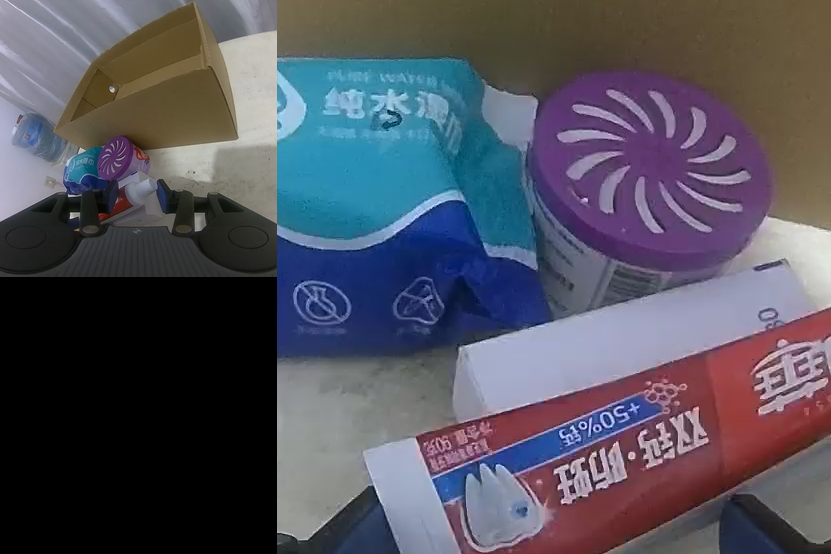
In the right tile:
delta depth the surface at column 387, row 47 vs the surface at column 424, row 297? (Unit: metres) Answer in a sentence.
The surface at column 387, row 47 is 0.030 m farther back.

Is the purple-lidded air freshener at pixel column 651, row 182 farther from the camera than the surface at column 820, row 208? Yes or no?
no

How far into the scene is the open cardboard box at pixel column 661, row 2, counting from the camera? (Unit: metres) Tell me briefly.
Depth: 0.205 m.

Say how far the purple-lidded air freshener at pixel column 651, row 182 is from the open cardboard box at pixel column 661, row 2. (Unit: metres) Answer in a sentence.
The distance is about 0.054 m.

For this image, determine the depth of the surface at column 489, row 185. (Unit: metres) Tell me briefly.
Approximately 0.208 m.

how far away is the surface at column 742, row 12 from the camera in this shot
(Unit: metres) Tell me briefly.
Estimated at 0.205 m.

